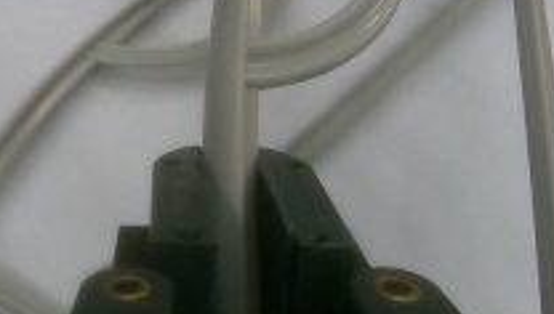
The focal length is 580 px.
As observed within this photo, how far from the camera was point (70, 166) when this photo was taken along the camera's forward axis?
21.4 cm

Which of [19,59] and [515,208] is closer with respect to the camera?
[19,59]

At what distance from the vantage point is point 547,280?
24.0 centimetres

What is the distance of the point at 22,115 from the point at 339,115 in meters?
0.131

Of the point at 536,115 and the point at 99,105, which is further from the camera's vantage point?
the point at 536,115

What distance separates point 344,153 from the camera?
0.248 meters

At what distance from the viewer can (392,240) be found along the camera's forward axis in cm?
23.6

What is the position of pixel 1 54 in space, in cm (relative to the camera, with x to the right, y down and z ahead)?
(-11.5, -4.3, 22.5)

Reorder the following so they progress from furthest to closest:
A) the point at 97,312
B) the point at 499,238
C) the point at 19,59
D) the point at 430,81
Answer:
the point at 430,81 → the point at 499,238 → the point at 19,59 → the point at 97,312

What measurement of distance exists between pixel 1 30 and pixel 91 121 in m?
0.059

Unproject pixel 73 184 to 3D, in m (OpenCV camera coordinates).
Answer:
(-0.077, 0.011, 0.211)

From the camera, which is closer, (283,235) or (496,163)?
(283,235)

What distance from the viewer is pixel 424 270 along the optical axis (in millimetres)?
235

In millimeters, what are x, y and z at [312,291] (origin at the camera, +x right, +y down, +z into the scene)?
(4, 18, 78)

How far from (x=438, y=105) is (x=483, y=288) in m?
0.081

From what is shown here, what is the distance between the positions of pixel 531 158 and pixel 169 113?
15.3cm

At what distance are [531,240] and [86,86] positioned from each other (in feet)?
0.625

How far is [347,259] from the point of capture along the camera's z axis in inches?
3.07

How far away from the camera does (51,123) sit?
21.9cm

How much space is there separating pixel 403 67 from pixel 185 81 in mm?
100

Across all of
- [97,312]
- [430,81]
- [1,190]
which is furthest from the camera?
[430,81]

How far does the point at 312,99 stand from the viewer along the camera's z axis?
0.255 metres

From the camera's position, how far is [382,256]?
232 mm
